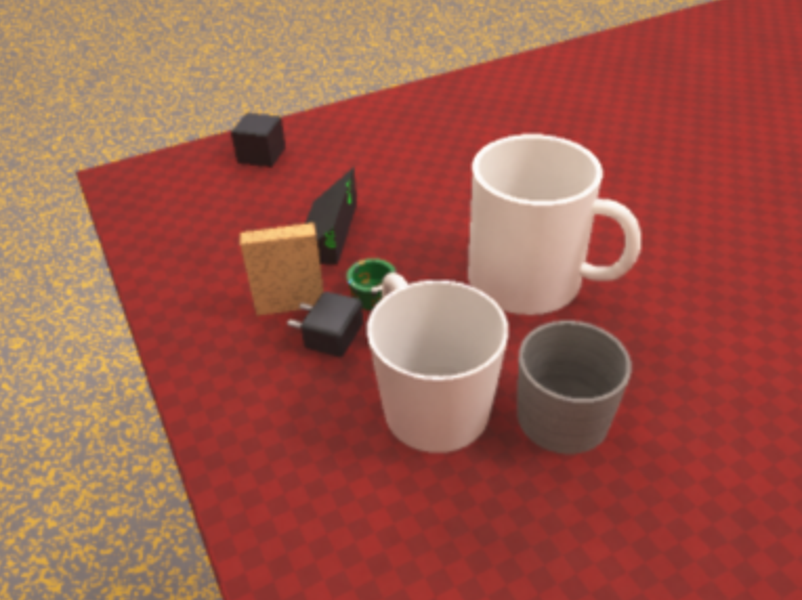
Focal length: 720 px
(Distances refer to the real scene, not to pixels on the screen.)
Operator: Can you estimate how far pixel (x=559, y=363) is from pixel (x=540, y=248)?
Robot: approx. 8 centimetres
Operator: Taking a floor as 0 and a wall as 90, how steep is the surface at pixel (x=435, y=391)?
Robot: approx. 86 degrees
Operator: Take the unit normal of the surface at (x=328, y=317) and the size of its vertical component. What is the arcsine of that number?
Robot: approx. 89 degrees
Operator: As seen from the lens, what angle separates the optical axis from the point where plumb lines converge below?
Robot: approx. 47 degrees
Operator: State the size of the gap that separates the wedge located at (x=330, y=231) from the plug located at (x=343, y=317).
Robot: approx. 6 centimetres
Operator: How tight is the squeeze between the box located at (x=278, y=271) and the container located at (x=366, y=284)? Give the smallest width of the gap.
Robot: approx. 2 centimetres
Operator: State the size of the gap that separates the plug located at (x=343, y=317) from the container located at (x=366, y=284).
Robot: approx. 1 centimetre
